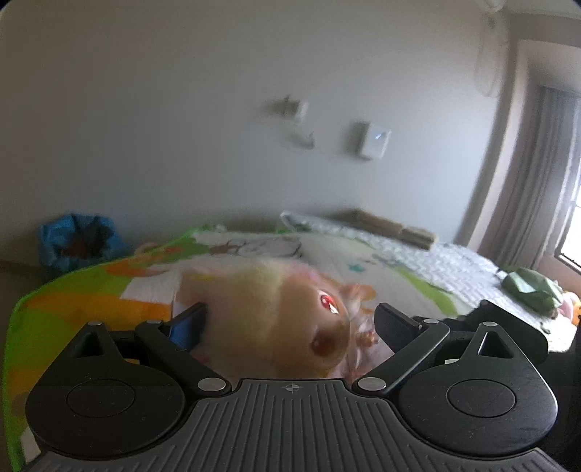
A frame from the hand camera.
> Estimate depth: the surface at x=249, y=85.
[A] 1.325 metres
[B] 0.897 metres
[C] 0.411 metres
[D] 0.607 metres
B
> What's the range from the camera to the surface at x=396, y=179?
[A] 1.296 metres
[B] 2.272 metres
A
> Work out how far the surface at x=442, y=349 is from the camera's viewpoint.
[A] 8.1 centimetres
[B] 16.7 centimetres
A
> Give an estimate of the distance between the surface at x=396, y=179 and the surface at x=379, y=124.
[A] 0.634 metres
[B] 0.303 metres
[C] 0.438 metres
B
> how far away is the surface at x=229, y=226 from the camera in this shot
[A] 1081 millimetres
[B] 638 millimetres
A
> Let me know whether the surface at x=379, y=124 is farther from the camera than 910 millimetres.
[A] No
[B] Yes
B
